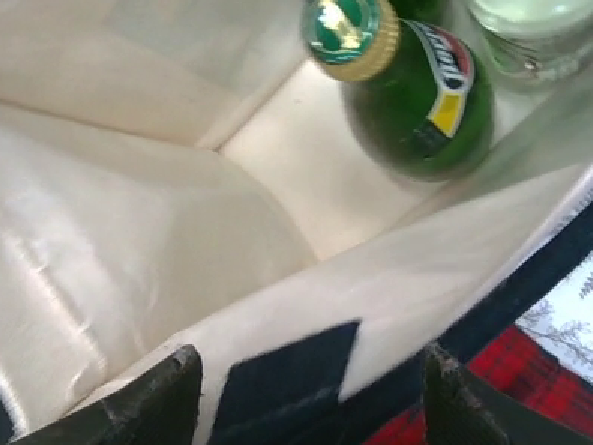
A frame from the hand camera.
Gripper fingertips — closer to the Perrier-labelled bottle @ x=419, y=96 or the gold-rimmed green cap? gold-rimmed green cap
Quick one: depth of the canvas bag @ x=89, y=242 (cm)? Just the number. 20.5
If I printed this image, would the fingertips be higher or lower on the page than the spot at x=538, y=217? lower
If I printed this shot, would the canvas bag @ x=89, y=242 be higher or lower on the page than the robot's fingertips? higher
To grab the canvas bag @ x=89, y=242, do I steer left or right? left
